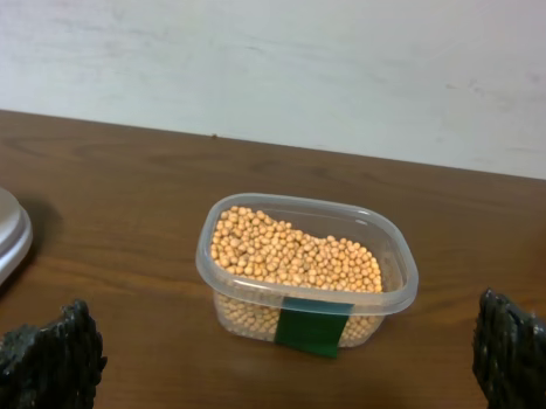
Between point column 482, row 397 and point column 414, row 63, the one more in the foreground is point column 482, row 397.
Depth-wise, of point column 273, row 117 and point column 513, row 242, the nearer is point column 513, row 242.
The camera is separated from point column 75, row 42 by 0.532 m.
Point column 513, row 242 and point column 482, row 397 are 0.257 m apart.
